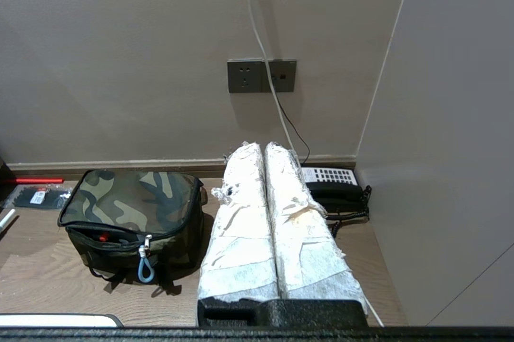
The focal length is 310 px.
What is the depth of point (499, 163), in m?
0.429
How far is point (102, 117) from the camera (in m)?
0.894
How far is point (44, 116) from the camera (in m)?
0.891
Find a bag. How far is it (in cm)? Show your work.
Position in the image: (132, 213)
Edges: (57, 222), (202, 230)
Size in pixels = √((202 − 57)² + (230 − 222)²) = 145 px
Physical size ≈ 34.2 cm
Distance = focal length × physical size ÷ size in pixels = 310 × 34.2 ÷ 145 = 73.1 cm
